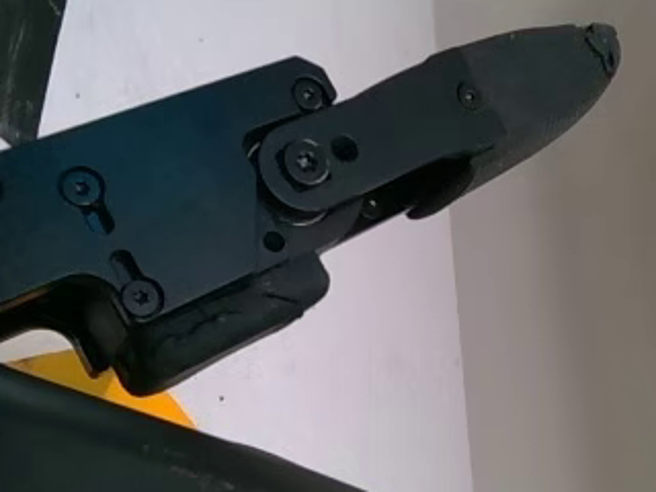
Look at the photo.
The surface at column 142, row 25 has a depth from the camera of 0.325 m.
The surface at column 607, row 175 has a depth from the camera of 0.708 m.
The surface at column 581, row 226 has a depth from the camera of 0.695 m.
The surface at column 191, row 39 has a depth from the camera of 0.359 m.
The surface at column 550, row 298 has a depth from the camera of 0.678 m.
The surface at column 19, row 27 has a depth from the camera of 0.258 m.
